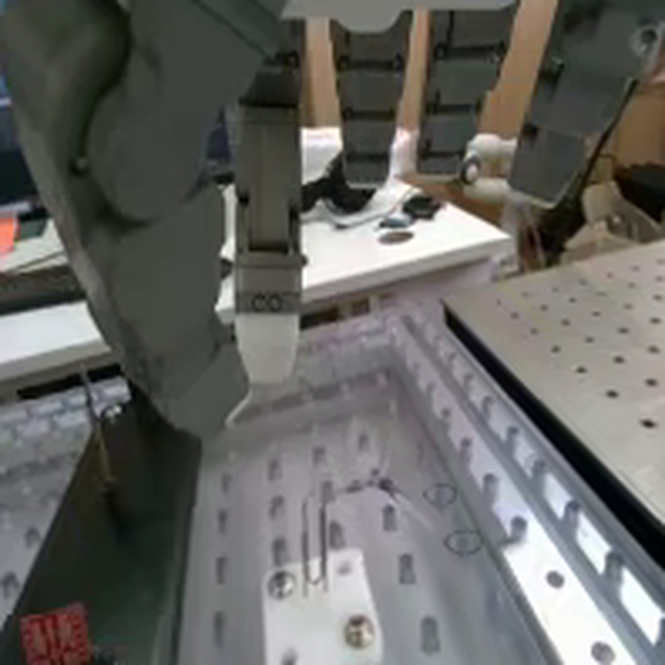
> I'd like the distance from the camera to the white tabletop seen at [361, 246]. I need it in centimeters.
approximately 75.9 cm
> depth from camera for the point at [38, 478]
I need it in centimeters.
approximately 27.2 cm
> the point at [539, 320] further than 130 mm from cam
yes
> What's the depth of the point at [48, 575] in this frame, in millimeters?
approximately 197 mm
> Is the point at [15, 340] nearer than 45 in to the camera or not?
yes
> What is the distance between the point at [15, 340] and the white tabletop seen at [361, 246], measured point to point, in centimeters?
approximately 52.1 cm
